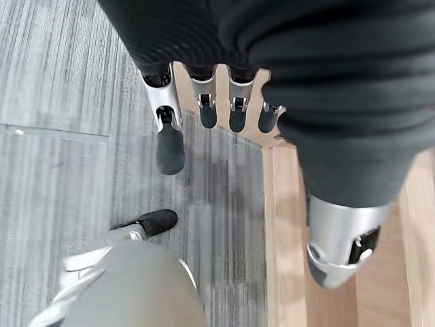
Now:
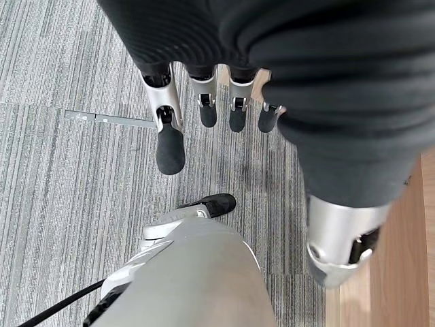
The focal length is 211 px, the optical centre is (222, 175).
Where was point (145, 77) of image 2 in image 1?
on the gripper
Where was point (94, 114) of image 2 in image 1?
[6, 124]
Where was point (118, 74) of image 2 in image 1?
[36, 79]
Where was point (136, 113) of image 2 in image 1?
[58, 123]
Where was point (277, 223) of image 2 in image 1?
[221, 235]
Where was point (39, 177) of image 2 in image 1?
out of view
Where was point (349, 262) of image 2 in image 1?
on the gripper
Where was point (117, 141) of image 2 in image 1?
[35, 155]
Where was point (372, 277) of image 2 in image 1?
[308, 280]
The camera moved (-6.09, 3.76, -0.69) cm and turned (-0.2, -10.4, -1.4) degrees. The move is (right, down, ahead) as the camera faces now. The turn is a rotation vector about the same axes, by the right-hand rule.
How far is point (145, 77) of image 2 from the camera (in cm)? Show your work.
In image 1: it moves with the camera, so can't triangulate
Depth ≈ 10.8 cm
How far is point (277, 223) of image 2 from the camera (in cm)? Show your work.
In image 1: (221, 235)
Lens distortion: small
Without the rotation = (221, 235) rotated by (0.2, 10.4, 1.4) degrees = (258, 236)
Shift in x = 258 − 277 = -19 px
Pixels from centre = 258 − 222 = 36 px
Depth = (focal length × move right − pixels from centre × move ahead) ÷ shift = (211 × (-6.09) − 36 × (-0.69)) ÷ (-19) = (-1284.99 − (-24.84)) ÷ (-19) = -1260.15 ÷ (-19) = 66.3 cm
